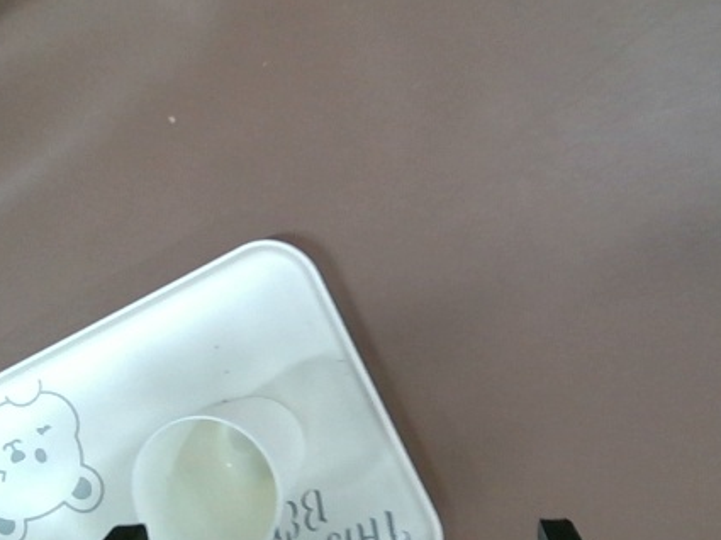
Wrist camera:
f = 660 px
If the photo were mistakenly rotated 180 degrees and then flipped top-to-bottom, which side of centre would the cup seen at (x=216, y=471) be on, right or left?

Right.

If this photo were mirrored horizontally, on which side of the gripper would the cup seen at (x=216, y=471) appear, left or right?

Right.

